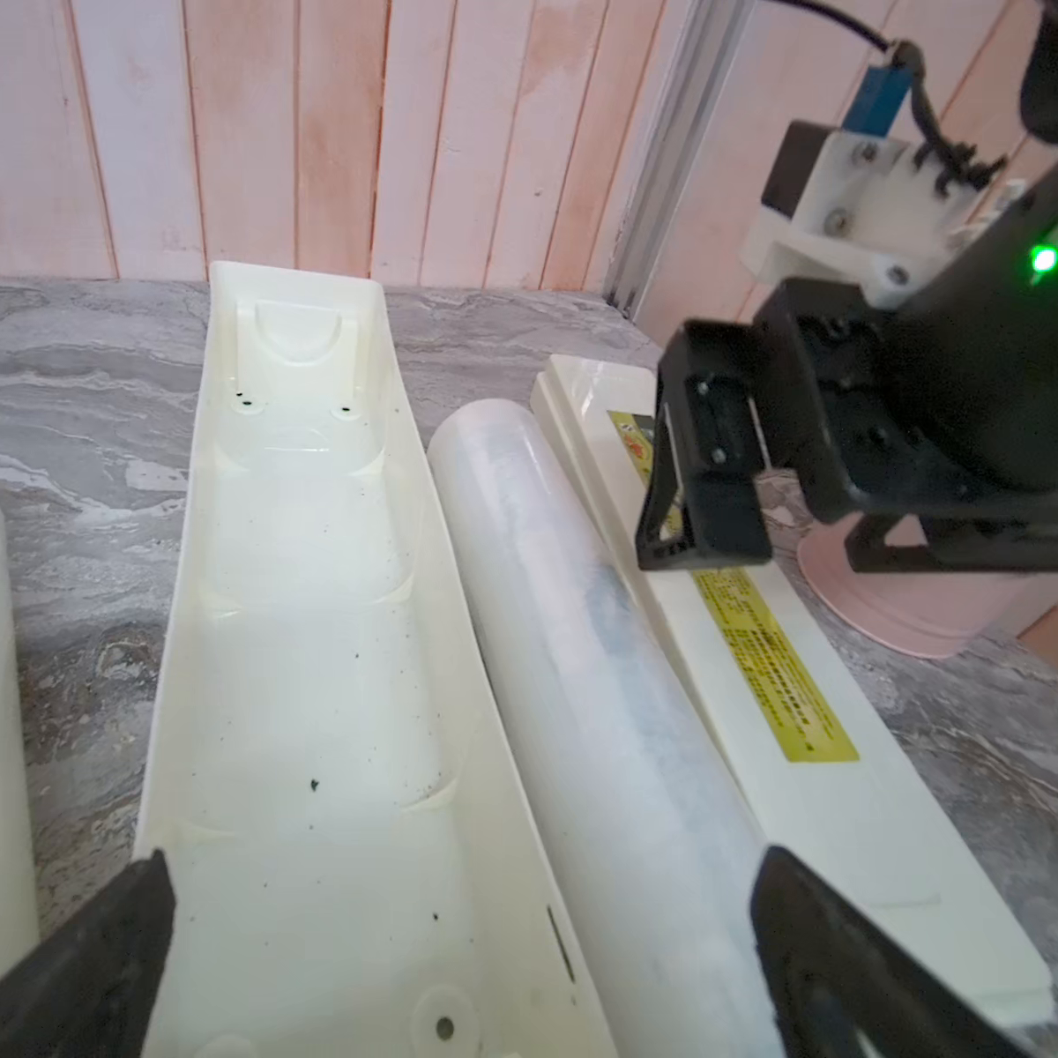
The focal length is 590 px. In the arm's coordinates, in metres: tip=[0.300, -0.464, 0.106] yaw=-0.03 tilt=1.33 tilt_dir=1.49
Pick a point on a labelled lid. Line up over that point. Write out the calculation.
Labelled lid: at (773, 678)
Going straight down, the gripper lands at: (388, 1030)
Offset right in the picture ≈ 0.134 m
Offset up in the picture ≈ 0.099 m
Picture right, in the arm's axes = (cos(yaw), sin(yaw)) = (cos(-0.03), sin(-0.03)) = (1.000, -0.030)
Picture up, in the arm's axes = (-sin(yaw), cos(yaw)) = (0.030, 1.000)
Move = offset right × picture right + offset up × picture up = 0.134 × (1.000, -0.030) + 0.099 × (0.030, 1.000) = (0.137, 0.095) m
Target = tip + move = (0.300, -0.464) + (0.137, 0.095) = (0.437, -0.369) m
Length of the move = √(0.137² + 0.095²) = 0.167 m
Lined up already (within 0.02 m)? 0.167 ≥ 0.02, so no
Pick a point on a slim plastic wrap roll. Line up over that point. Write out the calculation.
Slim plastic wrap roll: at (590, 640)
Going straight down, the gripper lands at: (388, 1030)
Offset right in the picture ≈ 0.052 m
Offset up in the picture ≈ 0.088 m
Picture right, in the arm's axes = (cos(yaw), sin(yaw)) = (cos(-0.03), sin(-0.03)) = (1.000, -0.030)
Picture up, in the arm's axes = (-sin(yaw), cos(yaw)) = (0.030, 1.000)
Move = offset right × picture right + offset up × picture up = 0.052 × (1.000, -0.030) + 0.088 × (0.030, 1.000) = (0.055, 0.086) m
Target = tip + move = (0.300, -0.464) + (0.055, 0.086) = (0.355, -0.378) m
Length of the move = √(0.055² + 0.086²) = 0.102 m
Lined up already (within 0.02 m)? 0.102 ≥ 0.02, so no
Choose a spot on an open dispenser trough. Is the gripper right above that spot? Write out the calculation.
Open dispenser trough: at (306, 596)
Going straight down, the gripper lands at: (388, 1030)
Offset right in the picture ≈ -0.046 m
Offset up in the picture ≈ 0.134 m
Picture right, in the arm's axes = (cos(yaw), sin(yaw)) = (cos(-0.03), sin(-0.03)) = (1.000, -0.030)
Picture up, in the arm's axes = (-sin(yaw), cos(yaw)) = (0.030, 1.000)
Move = offset right × picture right + offset up × picture up = -0.046 × (1.000, -0.030) + 0.134 × (0.030, 1.000) = (-0.042, 0.135) m
Target = tip + move = (0.300, -0.464) + (-0.042, 0.135) = (0.258, -0.329) m
Length of the move = √((-0.042)² + 0.135²) = 0.141 m
Lined up (within 0.02 m)? 0.141 ≥ 0.02, so no
